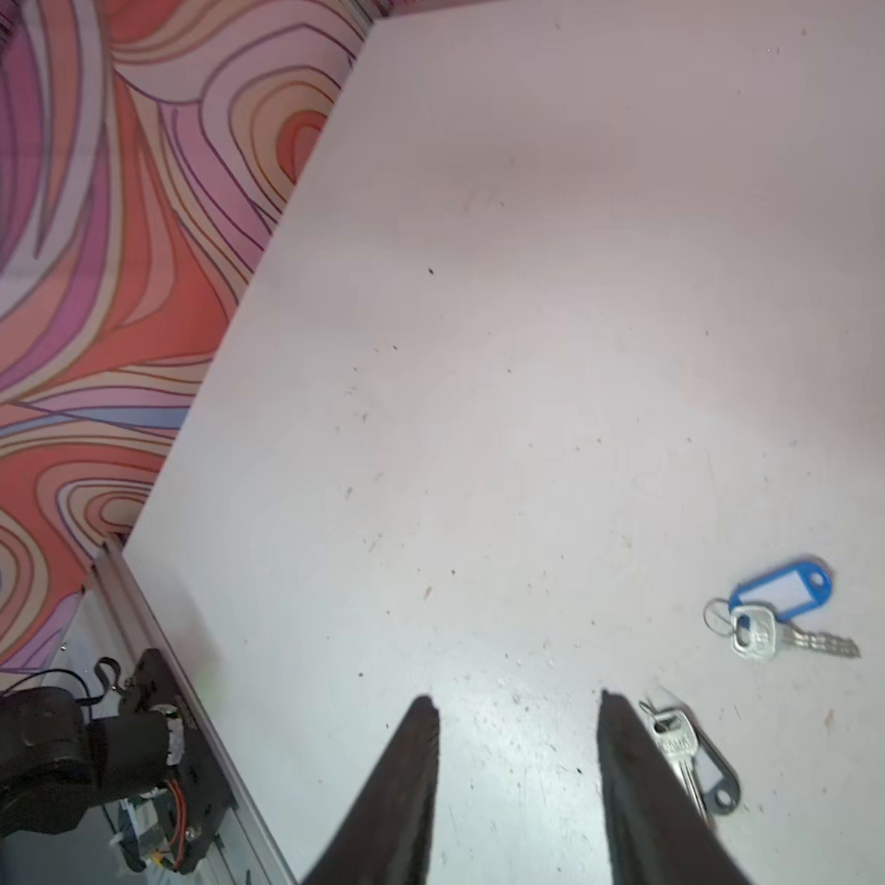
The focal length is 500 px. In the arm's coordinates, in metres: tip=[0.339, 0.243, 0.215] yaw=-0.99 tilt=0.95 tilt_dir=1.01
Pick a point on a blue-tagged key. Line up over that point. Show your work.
Blue-tagged key: pixel (797, 588)
Spot straight below the gripper: (701, 668)
Offset right in the picture: about 0.051 m
Offset up in the picture: about 0.034 m
Picture right, in the arm's axes = (cos(yaw), sin(yaw)) = (cos(-0.99), sin(-0.99)) = (0.549, -0.836)
Picture up, in the arm's axes = (-sin(yaw), cos(yaw)) = (0.836, 0.549)
Move = offset right * picture right + offset up * picture up = 0.051 * (0.549, -0.836) + 0.034 * (0.836, 0.549) = (0.056, -0.024) m
New position = tip + move = (0.339, 0.243) + (0.056, -0.024) = (0.395, 0.219) m
Length of the move = sqrt(0.056^2 + (-0.024)^2) = 0.061 m
Lined up to begin with (within 0.02 m)? 0.061 >= 0.02, so no
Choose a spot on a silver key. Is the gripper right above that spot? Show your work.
Silver key: pixel (762, 637)
Spot straight below the gripper: (701, 668)
Offset right in the picture: about 0.033 m
Offset up in the picture: about 0.013 m
Picture right, in the arm's axes = (cos(yaw), sin(yaw)) = (cos(-0.99), sin(-0.99)) = (0.549, -0.836)
Picture up, in the arm's axes = (-sin(yaw), cos(yaw)) = (0.836, 0.549)
Move = offset right * picture right + offset up * picture up = 0.033 * (0.549, -0.836) + 0.013 * (0.836, 0.549) = (0.029, -0.020) m
New position = tip + move = (0.339, 0.243) + (0.029, -0.020) = (0.368, 0.223) m
Length of the move = sqrt(0.029^2 + (-0.020)^2) = 0.035 m
Lined up (within 0.02 m)? 0.035 >= 0.02, so no
